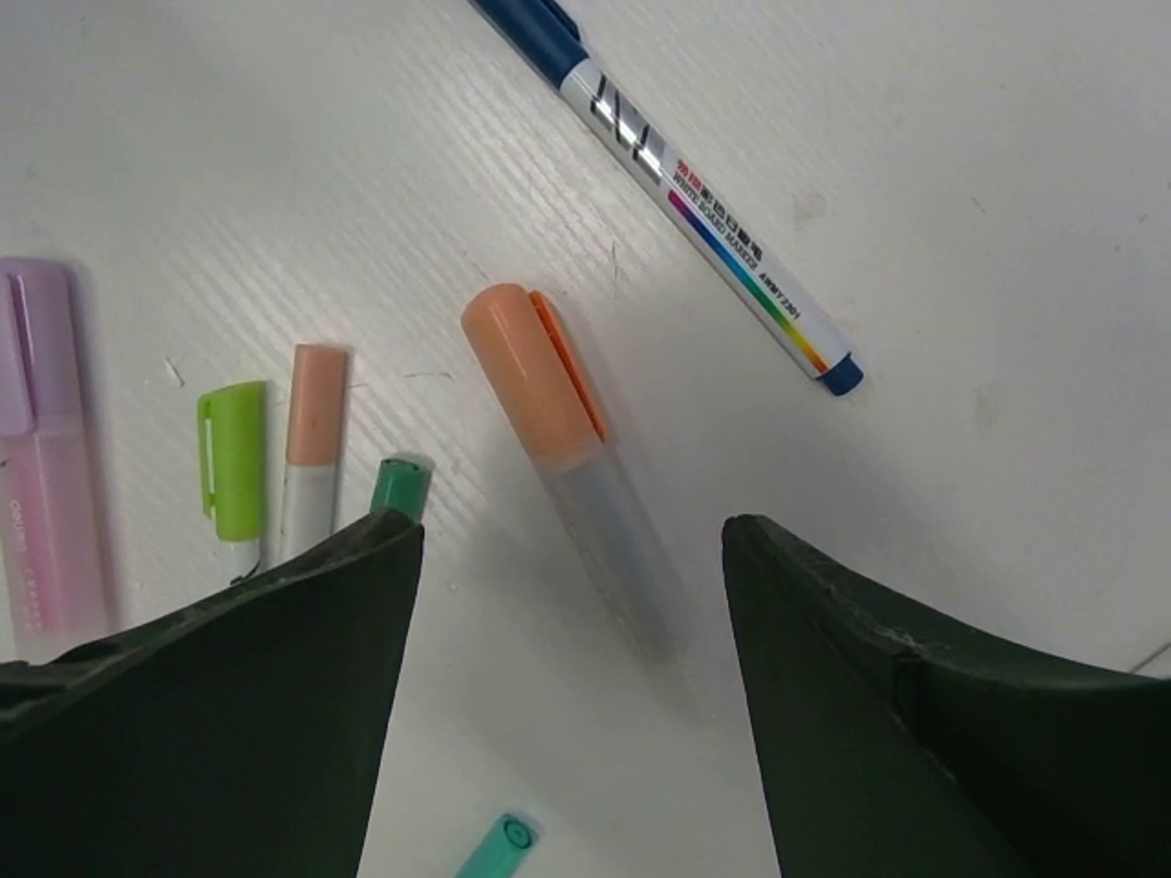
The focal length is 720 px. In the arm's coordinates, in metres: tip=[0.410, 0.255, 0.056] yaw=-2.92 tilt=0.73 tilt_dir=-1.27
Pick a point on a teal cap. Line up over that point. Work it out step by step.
Teal cap: at (405, 476)
Going straight down, the gripper lands at: (580, 485)
Gap right in the image ≈ -0.044 m
Gap up in the image ≈ 0.003 m
Image right, in the arm's axes = (cos(yaw), sin(yaw)) = (cos(-2.92), sin(-2.92)) = (-0.976, -0.220)
Image up, in the arm's axes = (-sin(yaw), cos(yaw)) = (0.220, -0.976)
Move = gap right * image right + gap up * image up = -0.044 * (-0.976, -0.220) + 0.003 * (0.220, -0.976) = (0.044, 0.007) m
Target = tip + move = (0.410, 0.255) + (0.044, 0.007) = (0.454, 0.262) m
Length of the move = sqrt(0.044^2 + 0.007^2) = 0.045 m
Lined up before the move (within 0.02 m)? 0.045 >= 0.02, so no
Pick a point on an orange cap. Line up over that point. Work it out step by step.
Orange cap: at (515, 328)
Going straight down, the gripper lands at: (580, 485)
Gap right in the image ≈ -0.015 m
Gap up in the image ≈ 0.040 m
Image right, in the arm's axes = (cos(yaw), sin(yaw)) = (cos(-2.92), sin(-2.92)) = (-0.976, -0.220)
Image up, in the arm's axes = (-sin(yaw), cos(yaw)) = (0.220, -0.976)
Move = gap right * image right + gap up * image up = -0.015 * (-0.976, -0.220) + 0.040 * (0.220, -0.976) = (0.023, -0.036) m
Target = tip + move = (0.410, 0.255) + (0.023, -0.036) = (0.433, 0.219) m
Length of the move = sqrt(0.023^2 + (-0.036)^2) = 0.043 m
Lined up before the move (within 0.02 m)? 0.043 >= 0.02, so no
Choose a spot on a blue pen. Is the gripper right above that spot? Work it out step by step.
Blue pen: at (542, 32)
Going straight down, the gripper lands at: (580, 485)
Gap right in the image ≈ -0.009 m
Gap up in the image ≈ 0.108 m
Image right, in the arm's axes = (cos(yaw), sin(yaw)) = (cos(-2.92), sin(-2.92)) = (-0.976, -0.220)
Image up, in the arm's axes = (-sin(yaw), cos(yaw)) = (0.220, -0.976)
Move = gap right * image right + gap up * image up = -0.009 * (-0.976, -0.220) + 0.108 * (0.220, -0.976) = (0.033, -0.103) m
Target = tip + move = (0.410, 0.255) + (0.033, -0.103) = (0.443, 0.152) m
Length of the move = sqrt(0.033^2 + (-0.103)^2) = 0.108 m
Lined up (within 0.02 m)? 0.108 >= 0.02, so no
